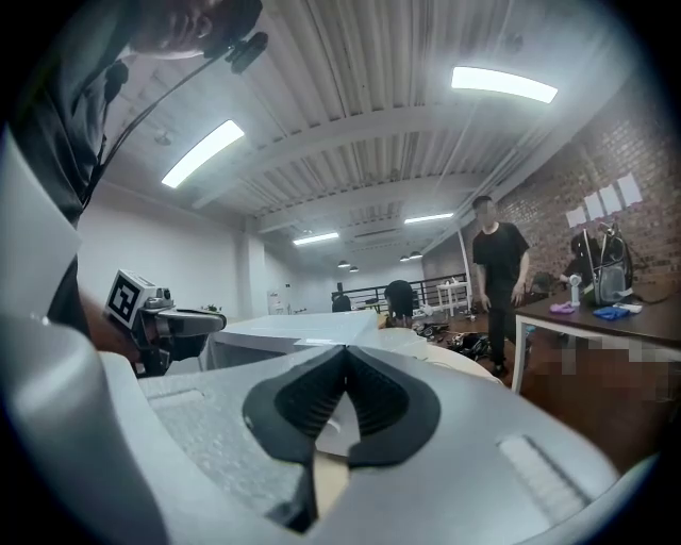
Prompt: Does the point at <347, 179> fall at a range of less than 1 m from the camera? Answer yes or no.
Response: No

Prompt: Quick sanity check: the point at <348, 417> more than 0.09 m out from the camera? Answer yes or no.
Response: Yes

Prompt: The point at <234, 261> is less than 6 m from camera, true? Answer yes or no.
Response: Yes

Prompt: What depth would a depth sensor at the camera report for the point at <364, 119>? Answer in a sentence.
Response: From the lens, the point at <364, 119> is about 1.39 m away.

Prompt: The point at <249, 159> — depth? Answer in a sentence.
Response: The distance between the lens and the point at <249, 159> is 1.70 m.

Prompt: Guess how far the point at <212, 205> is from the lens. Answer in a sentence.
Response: The distance between the lens and the point at <212, 205> is 2.49 m.

